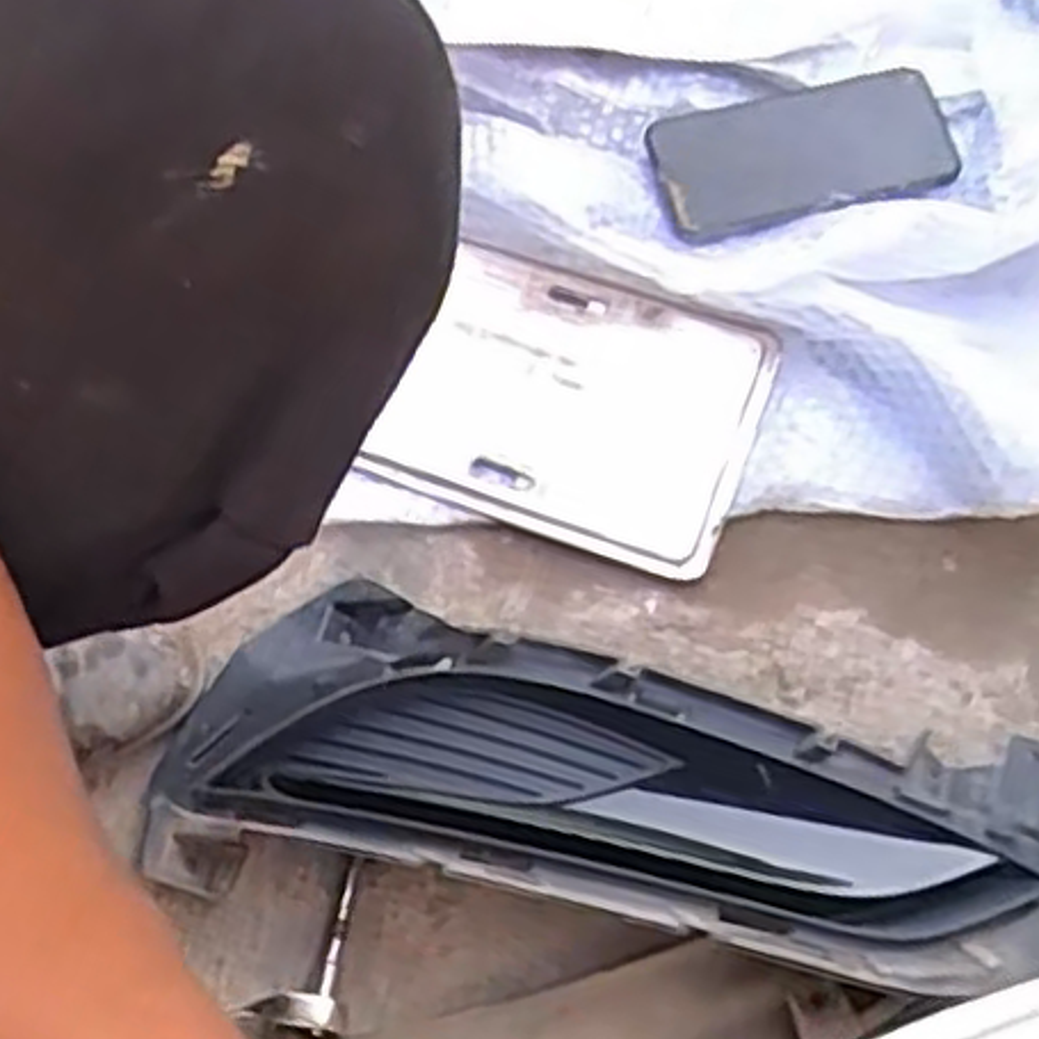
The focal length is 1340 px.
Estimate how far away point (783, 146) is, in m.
0.737
